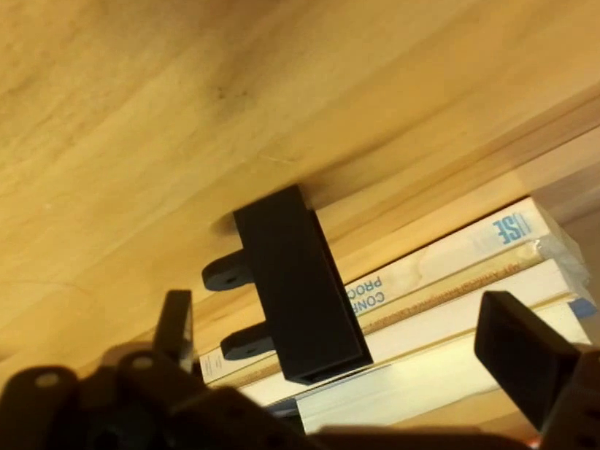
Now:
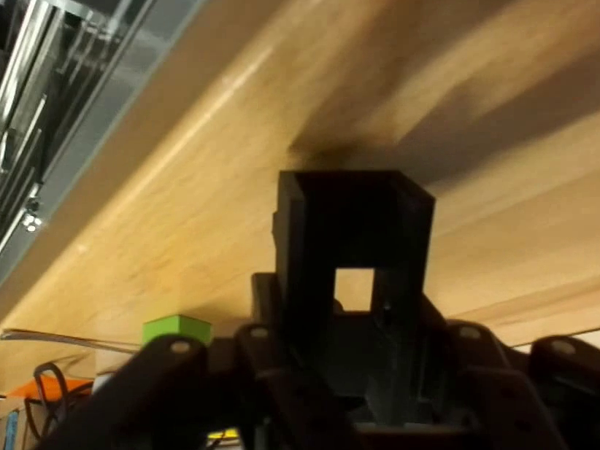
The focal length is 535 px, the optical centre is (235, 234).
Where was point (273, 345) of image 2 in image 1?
on the gripper
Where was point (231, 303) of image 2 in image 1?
out of view
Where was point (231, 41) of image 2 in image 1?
out of view
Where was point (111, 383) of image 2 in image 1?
on the gripper
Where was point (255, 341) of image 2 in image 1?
on the gripper
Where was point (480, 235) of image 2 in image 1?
[155, 241]
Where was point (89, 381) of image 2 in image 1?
out of view
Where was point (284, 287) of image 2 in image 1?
moved
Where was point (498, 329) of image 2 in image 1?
[213, 324]
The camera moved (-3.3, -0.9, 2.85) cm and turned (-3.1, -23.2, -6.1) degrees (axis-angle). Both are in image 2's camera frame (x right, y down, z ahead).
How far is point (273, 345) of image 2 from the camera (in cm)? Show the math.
Match in image 1: it moves with the camera, so can't triangulate
Depth by eye ≈ 12.2 cm
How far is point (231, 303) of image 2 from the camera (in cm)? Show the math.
Match in image 1: out of view, so can't triangulate
Depth by eye ≈ 29.2 cm
